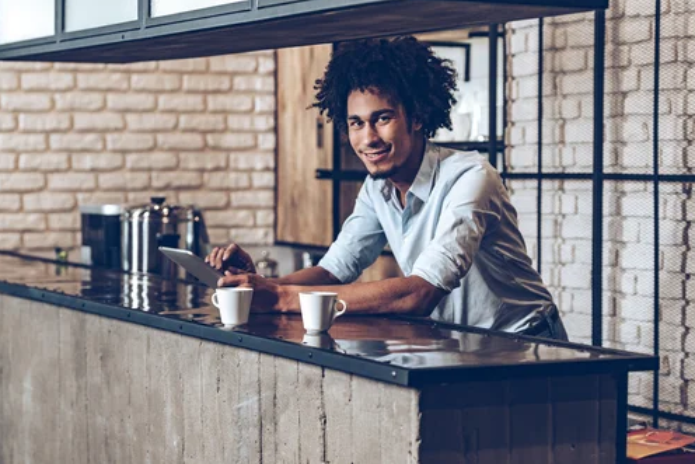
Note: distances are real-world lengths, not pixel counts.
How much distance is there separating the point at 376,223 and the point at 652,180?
34.4 inches

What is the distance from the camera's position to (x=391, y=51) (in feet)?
10.9

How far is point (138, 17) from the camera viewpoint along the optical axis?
11.9ft

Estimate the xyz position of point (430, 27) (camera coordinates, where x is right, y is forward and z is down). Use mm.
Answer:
(195, 3149, -478)

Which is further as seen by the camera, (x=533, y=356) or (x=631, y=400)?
(x=631, y=400)

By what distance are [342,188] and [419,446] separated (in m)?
3.67

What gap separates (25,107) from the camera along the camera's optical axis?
5.68 meters

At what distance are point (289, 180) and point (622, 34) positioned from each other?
7.68 ft

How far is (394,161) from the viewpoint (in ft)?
10.7

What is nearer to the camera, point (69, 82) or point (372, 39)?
point (372, 39)

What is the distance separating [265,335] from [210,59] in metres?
3.52

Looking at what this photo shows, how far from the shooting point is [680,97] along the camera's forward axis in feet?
13.1

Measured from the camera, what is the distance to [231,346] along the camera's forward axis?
287 cm

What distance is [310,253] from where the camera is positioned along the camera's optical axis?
19.5 ft

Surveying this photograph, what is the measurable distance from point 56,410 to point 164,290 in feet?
1.46

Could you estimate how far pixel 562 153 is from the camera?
14.5 feet

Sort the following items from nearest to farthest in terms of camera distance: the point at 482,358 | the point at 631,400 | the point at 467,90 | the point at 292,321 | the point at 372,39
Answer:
the point at 482,358
the point at 292,321
the point at 372,39
the point at 631,400
the point at 467,90

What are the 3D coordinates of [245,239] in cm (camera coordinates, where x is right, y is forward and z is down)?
(-47, 623, 3)

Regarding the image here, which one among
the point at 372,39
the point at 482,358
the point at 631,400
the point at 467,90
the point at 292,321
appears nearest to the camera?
the point at 482,358

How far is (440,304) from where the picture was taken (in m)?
3.32

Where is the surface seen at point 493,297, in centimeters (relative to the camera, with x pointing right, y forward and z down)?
(35, 327, 16)

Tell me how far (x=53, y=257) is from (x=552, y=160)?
2325mm

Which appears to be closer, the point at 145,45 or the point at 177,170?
the point at 145,45
